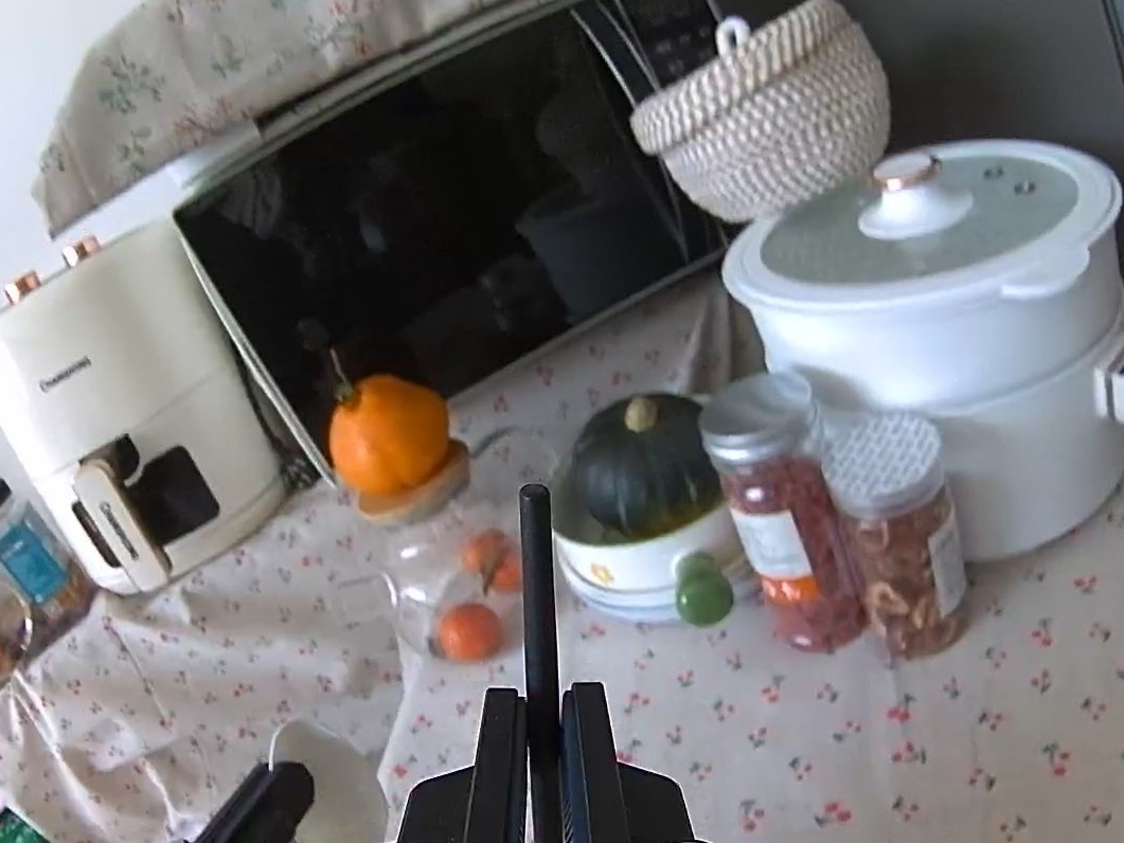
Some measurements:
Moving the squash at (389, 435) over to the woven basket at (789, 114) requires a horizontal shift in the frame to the right.
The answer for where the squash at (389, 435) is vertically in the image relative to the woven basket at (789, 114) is down.
